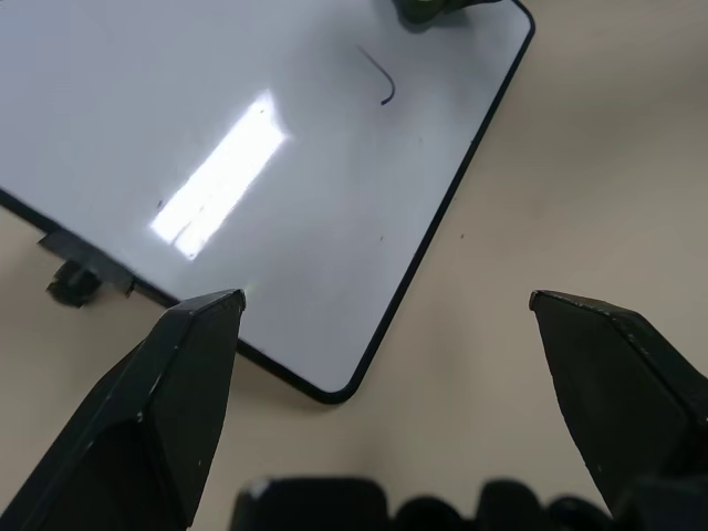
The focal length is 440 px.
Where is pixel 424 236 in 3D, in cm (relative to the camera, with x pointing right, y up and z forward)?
(2.9, 1.4, 17.9)

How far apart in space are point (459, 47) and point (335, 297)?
0.468 ft

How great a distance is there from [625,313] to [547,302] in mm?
23

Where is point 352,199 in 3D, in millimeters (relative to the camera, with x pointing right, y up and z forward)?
(0, 27, 168)

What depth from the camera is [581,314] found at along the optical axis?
83 millimetres

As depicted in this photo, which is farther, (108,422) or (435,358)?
(435,358)

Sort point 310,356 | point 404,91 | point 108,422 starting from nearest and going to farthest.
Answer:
point 108,422, point 310,356, point 404,91

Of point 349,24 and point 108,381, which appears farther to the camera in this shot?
point 349,24

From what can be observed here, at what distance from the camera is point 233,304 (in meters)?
0.102

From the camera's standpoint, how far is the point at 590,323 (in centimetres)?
8.0

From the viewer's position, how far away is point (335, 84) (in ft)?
0.572

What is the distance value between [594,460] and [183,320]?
0.254 ft

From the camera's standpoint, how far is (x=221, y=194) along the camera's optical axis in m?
0.146

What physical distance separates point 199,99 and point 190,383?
0.113 metres

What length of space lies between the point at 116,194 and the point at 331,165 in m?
0.074

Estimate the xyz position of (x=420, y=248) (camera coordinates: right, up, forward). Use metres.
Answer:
(0.027, 0.009, 0.177)

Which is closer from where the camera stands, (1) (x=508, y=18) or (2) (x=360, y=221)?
(2) (x=360, y=221)

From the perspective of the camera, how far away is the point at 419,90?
19.4 cm

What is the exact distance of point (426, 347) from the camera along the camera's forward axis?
0.172 m

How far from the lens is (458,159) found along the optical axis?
19.6 cm

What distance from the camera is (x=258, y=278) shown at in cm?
14.6

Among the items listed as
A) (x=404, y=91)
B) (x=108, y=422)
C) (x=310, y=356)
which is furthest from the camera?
(x=404, y=91)

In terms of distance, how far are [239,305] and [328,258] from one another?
0.056 metres
